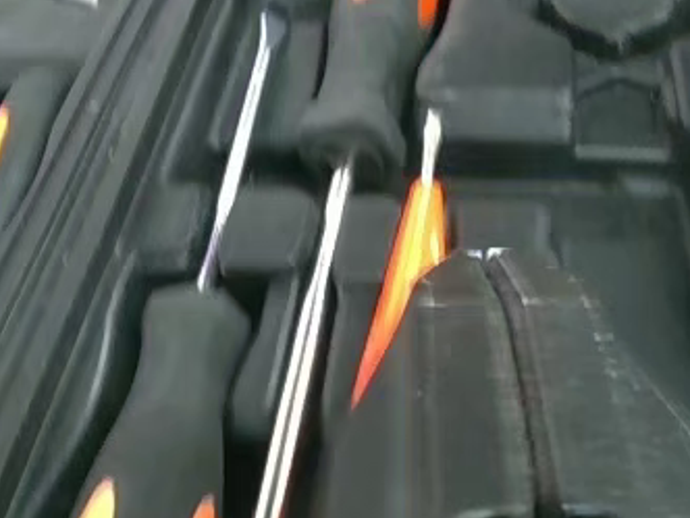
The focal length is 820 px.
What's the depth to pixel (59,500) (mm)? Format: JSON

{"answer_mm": 134}

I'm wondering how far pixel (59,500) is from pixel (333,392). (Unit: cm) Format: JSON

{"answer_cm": 4.6}

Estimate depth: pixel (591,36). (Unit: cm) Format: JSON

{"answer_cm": 19.2}

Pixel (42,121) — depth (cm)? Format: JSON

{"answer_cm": 17.9}

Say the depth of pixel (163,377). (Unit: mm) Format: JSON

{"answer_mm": 142}

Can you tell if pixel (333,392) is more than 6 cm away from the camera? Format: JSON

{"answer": true}

